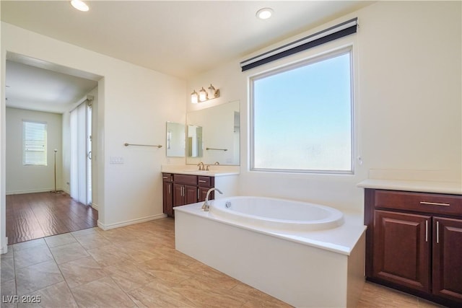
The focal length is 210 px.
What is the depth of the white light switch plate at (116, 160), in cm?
318.9
